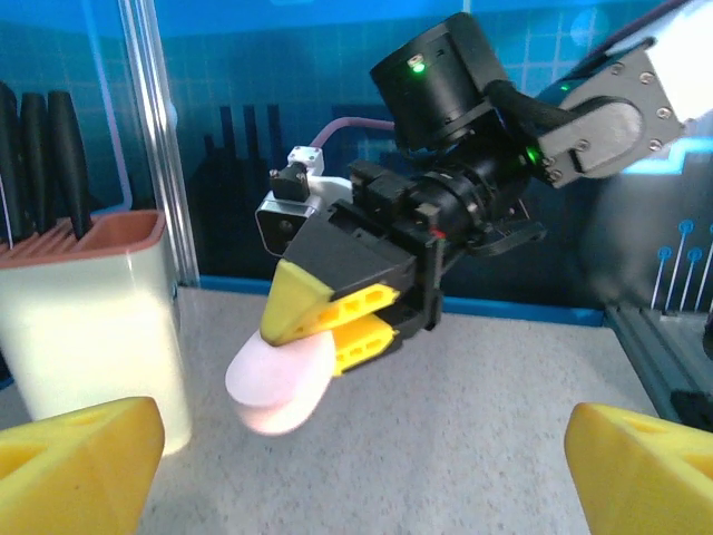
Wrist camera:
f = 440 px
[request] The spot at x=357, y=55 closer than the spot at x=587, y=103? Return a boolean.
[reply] False
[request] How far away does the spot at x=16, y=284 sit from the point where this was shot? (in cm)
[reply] Approx. 30.4 cm.
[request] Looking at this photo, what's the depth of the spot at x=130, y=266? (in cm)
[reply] Approx. 32.6 cm.
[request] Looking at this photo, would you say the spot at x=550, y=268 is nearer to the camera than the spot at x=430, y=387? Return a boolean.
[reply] False
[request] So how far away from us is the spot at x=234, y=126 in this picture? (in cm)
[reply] Approx. 71.6 cm.
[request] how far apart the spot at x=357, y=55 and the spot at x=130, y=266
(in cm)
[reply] Approx. 46.1 cm.
